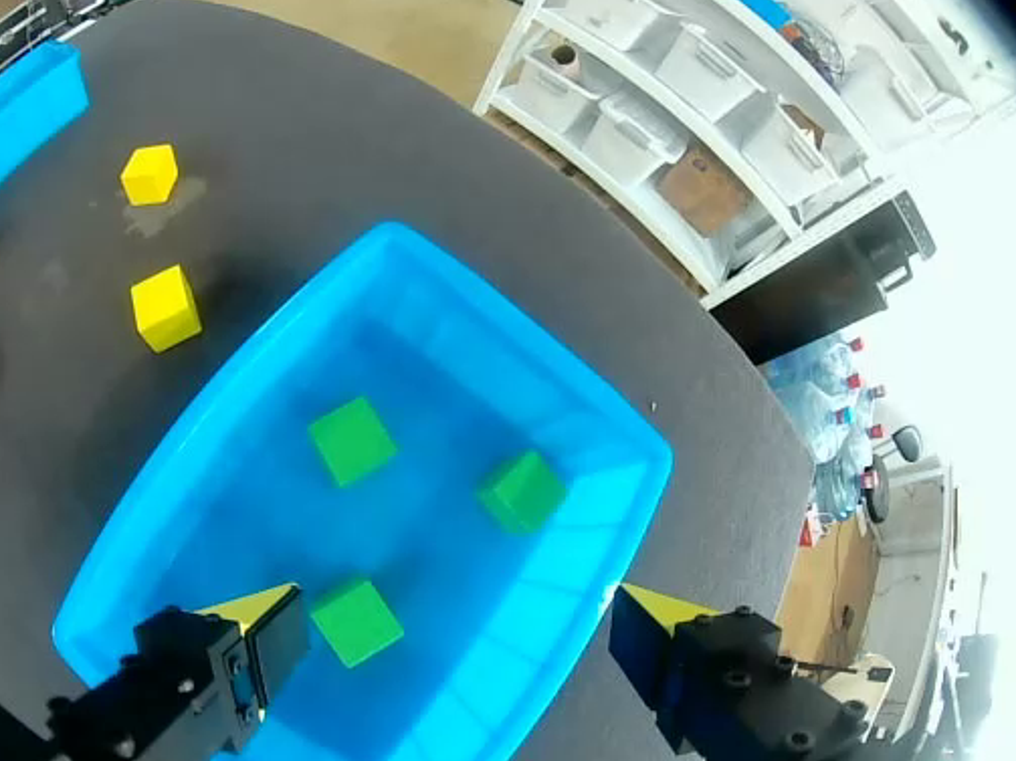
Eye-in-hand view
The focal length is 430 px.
If detections are sorted by top-left-origin y in descending order, which comes first, the green cube at (350, 437) or the yellow cube at (166, 315)? the green cube
If this image loads line by line from the top down, which of the yellow cube at (166, 315) or the green cube at (350, 437) appears on screen first? the yellow cube
From the camera's view, to catch the yellow cube at (166, 315) before it topples sideways into the green cube at (350, 437), put the support on its left or right side? right
